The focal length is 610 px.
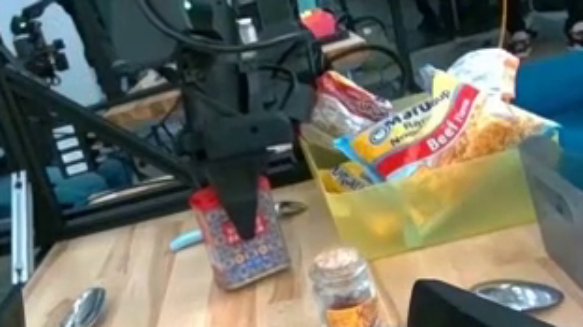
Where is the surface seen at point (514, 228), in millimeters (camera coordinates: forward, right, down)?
(533, 178, 55)

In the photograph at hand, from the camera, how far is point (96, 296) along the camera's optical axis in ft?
1.848

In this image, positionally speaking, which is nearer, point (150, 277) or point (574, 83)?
point (150, 277)

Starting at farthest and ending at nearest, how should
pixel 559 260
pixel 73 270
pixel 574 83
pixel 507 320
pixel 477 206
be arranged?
pixel 574 83
pixel 73 270
pixel 477 206
pixel 559 260
pixel 507 320

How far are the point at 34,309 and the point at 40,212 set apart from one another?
20.4 centimetres

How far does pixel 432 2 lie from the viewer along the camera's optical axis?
13.344 feet

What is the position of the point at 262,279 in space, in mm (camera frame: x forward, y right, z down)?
(544, -27, 104)

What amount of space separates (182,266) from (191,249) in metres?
0.038

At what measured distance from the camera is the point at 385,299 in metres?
0.470

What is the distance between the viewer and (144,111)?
1.816 meters

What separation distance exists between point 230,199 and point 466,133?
19.4 cm

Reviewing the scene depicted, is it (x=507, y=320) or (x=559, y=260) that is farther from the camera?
(x=559, y=260)

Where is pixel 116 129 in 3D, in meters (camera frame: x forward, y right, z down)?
(0.765, -0.227, -0.045)

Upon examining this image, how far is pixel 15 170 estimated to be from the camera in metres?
0.748

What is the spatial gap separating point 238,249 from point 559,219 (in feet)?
0.791

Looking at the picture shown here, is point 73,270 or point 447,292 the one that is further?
point 73,270

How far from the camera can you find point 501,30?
4.036 meters

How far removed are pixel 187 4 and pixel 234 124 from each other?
0.097 metres

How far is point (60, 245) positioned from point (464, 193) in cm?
51.0

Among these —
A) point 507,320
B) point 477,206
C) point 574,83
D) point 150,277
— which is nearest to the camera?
point 507,320

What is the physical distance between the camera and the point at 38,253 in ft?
2.455

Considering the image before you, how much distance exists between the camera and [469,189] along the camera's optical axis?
51.9 centimetres

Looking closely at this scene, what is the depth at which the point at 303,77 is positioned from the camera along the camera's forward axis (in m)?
0.556
